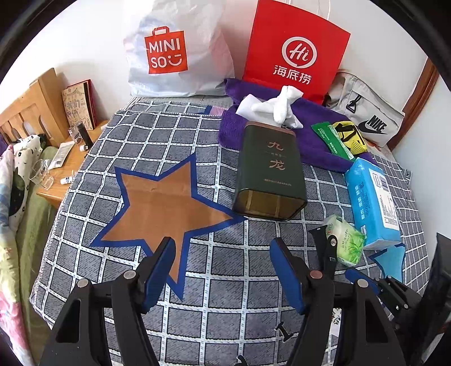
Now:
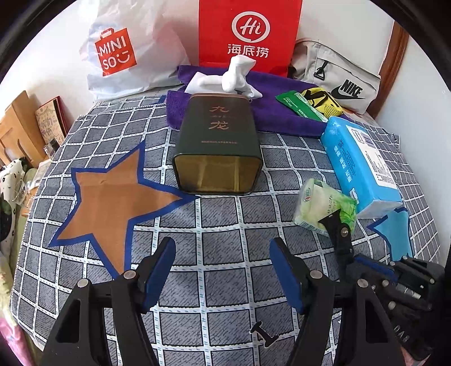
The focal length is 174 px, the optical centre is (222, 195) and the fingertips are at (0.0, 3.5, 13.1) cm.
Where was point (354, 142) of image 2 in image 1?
[372, 186]
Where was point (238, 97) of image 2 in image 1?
[289, 133]
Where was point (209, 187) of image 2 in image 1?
[255, 210]
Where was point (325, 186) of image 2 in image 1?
[343, 222]
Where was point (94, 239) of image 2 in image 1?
[146, 245]
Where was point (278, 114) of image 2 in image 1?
[314, 149]
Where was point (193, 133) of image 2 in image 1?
[256, 169]
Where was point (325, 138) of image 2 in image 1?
[349, 175]
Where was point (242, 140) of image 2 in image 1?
[294, 182]
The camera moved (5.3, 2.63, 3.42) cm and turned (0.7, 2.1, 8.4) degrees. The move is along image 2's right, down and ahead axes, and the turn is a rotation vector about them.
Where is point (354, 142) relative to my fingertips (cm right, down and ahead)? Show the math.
Match in image 1: (372, 186)
Lens distortion: too large to triangulate
Depth by eye ≈ 18.4 cm
Right of the camera ≈ 18.6 cm
Down from the camera ≈ -7.5 cm
From the fingertips = (right, down, depth) − fingertips = (18.6, -7.5, 18.4) − (0.0, 3.5, 13.1) = (18.6, -11.0, 5.3) cm
Would closing now pinch that exact spot? no
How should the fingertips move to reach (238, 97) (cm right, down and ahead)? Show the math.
Match in image 1: (289, 133)
Lens distortion: too large to triangulate
Depth by eye ≈ 19.7 cm
Right of the camera ≈ 2.0 cm
Down from the camera ≈ -12.7 cm
From the fingertips = (right, down, depth) − fingertips = (2.0, -12.7, 19.7) − (0.0, 3.5, 13.1) = (2.0, -16.2, 6.6) cm
Would closing now pinch that exact spot? no
